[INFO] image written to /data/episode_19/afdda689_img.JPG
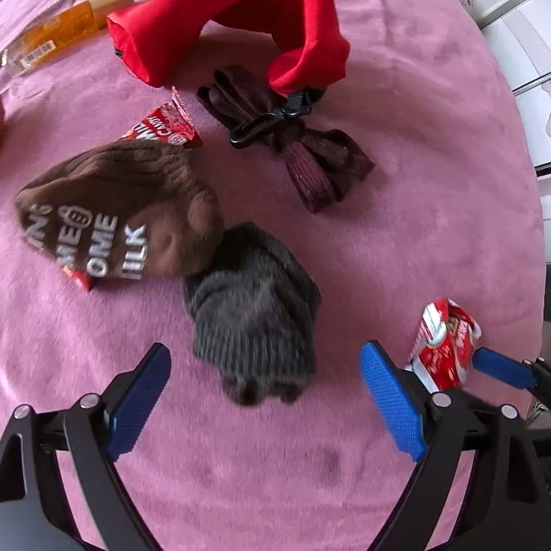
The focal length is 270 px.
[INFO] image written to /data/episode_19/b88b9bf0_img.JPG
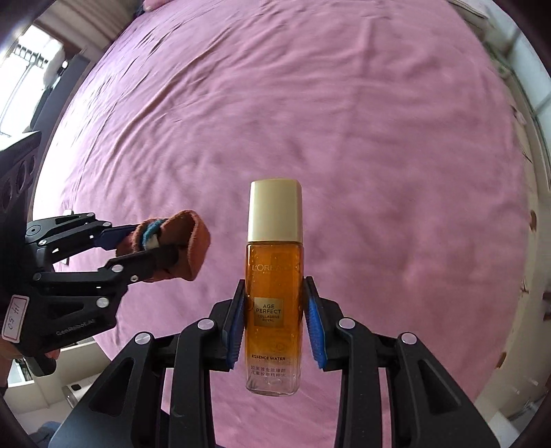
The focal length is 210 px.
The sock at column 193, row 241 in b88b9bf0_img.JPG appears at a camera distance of 127mm.
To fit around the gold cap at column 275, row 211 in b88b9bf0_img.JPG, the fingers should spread 28mm.
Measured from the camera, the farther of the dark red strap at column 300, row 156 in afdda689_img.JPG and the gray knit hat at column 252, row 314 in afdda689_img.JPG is the dark red strap.
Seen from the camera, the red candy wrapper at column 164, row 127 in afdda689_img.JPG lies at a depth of 110mm.
